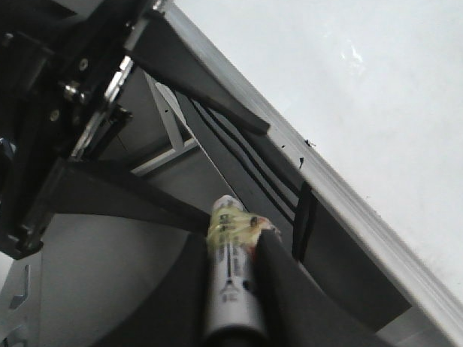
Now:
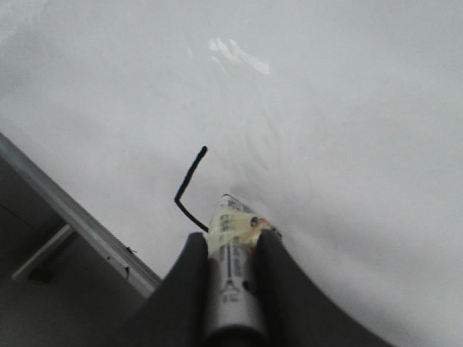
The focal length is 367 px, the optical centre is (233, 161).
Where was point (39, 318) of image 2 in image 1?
[110, 235]
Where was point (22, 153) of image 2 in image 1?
[209, 43]
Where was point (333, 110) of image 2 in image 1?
out of view
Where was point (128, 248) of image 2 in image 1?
[307, 141]
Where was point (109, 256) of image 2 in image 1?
[284, 144]
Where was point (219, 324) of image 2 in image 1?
moved
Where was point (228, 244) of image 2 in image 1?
moved
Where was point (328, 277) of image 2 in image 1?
out of view
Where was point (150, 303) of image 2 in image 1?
on the gripper
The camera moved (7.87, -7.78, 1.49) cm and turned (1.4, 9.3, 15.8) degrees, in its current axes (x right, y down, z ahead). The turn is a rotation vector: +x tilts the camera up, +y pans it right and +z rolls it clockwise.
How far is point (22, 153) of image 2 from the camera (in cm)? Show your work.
Match in image 1: (209, 43)
Lens distortion: small
With the camera's turn undone = (209, 43) rotated by (-1.4, -9.3, -15.8) degrees = (118, 69)
Disparity in x = 118 - 22 = 96 px
Pixels from centre = 118 - 233 = -115 px
Depth = (focal length * move right - pixels from centre * move ahead) / disparity = (367 * 7.87 - (-115) * 1.49) / 96 = (2888.29 - (-171.35)) / 96 = 3059.64 / 96 = 31.9 cm
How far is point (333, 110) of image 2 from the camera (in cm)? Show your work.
Match in image 1: out of view, so can't triangulate
Estimated depth ≈ 16.7 cm
